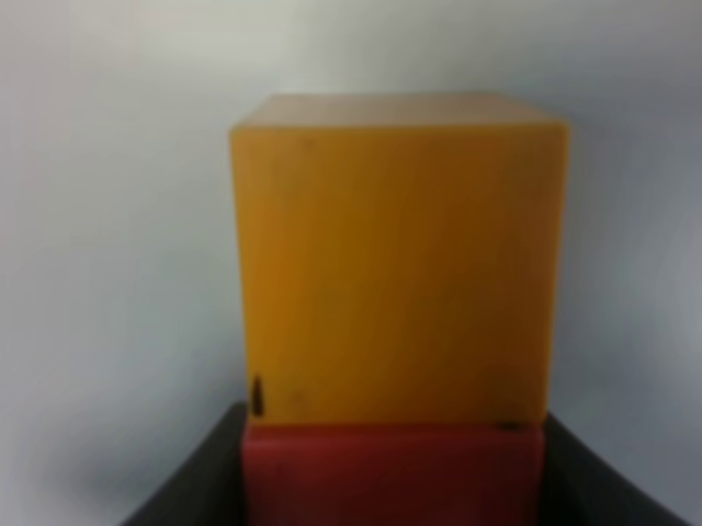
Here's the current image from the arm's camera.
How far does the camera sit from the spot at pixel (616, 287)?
Around 127 millimeters.
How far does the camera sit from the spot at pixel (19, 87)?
Around 112 millimeters.
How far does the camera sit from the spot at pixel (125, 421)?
Around 134 millimeters.
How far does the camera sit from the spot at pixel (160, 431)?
Around 104 millimeters.
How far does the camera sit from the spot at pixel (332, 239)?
Around 88 millimeters.
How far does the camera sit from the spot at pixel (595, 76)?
Around 114 millimeters.
